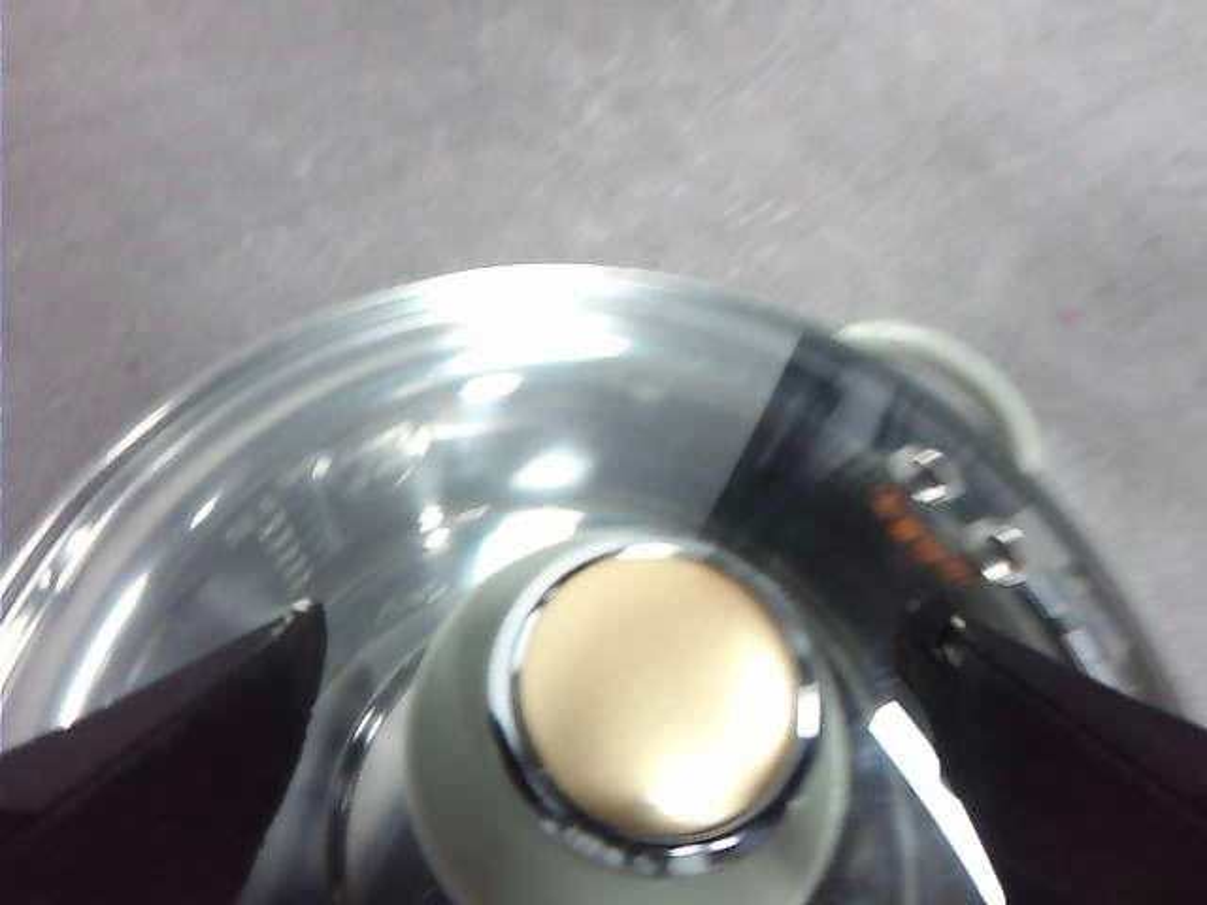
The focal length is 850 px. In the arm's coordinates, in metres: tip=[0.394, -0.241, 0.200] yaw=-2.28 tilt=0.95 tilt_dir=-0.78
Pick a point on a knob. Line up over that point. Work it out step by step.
Knob: at (653, 707)
Where the gripper would land: (617, 626)
Offset right in the picture ≈ 0.005 m
Offset up in the picture ≈ -0.013 m
Picture right, in the arm's axes = (cos(yaw), sin(yaw)) = (cos(-2.28), sin(-2.28)) = (-0.651, -0.759)
Picture up, in the arm's axes = (-sin(yaw), cos(yaw)) = (0.759, -0.651)
Move = offset right * picture right + offset up * picture up = 0.005 * (-0.651, -0.759) + (-0.013) * (0.759, -0.651) = (-0.013, 0.005) m
Goal = tip + move = (0.394, -0.241) + (-0.013, 0.005) = (0.381, -0.236) m
Length of the move = sqrt((-0.013)^2 + 0.005^2) = 0.014 m
Lined up before the move (within 0.02 m)? 0.014 < 0.02, so yes
